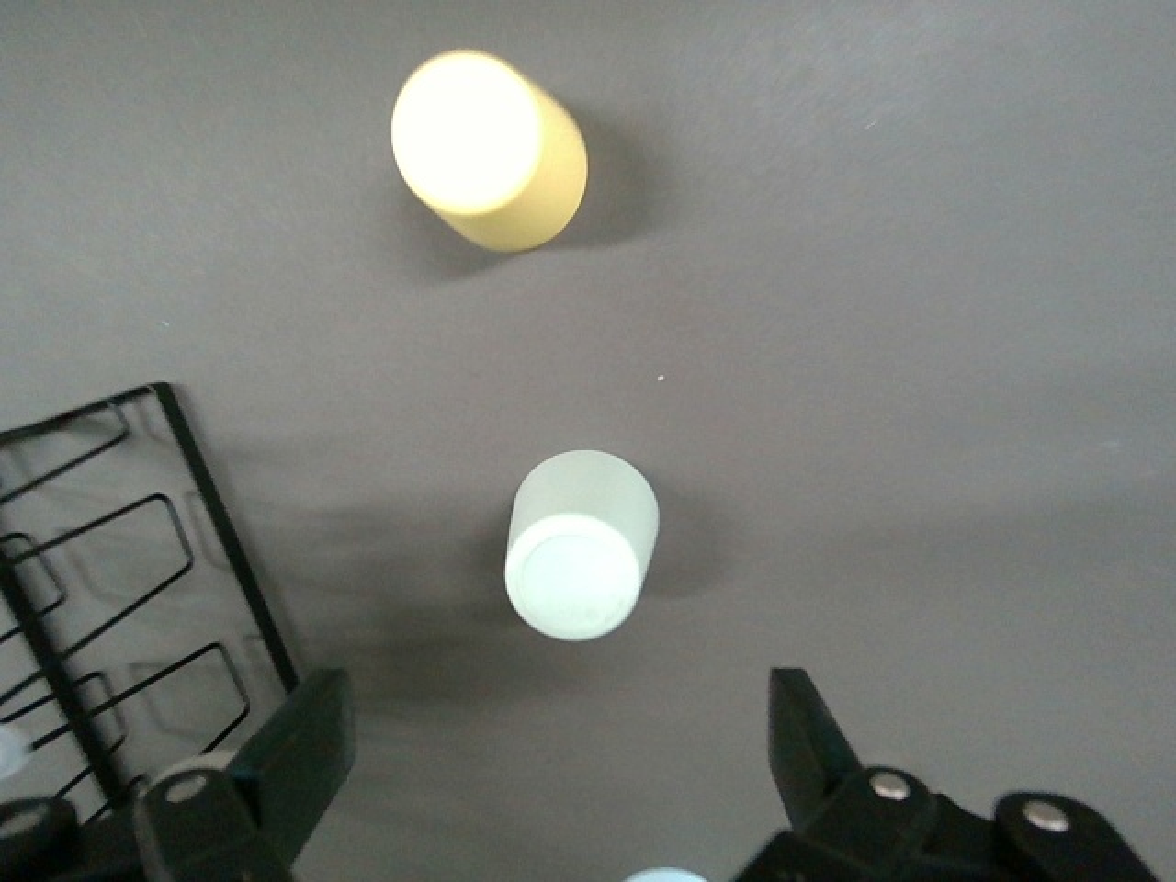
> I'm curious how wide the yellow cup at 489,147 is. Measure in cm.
About 6.2 cm.
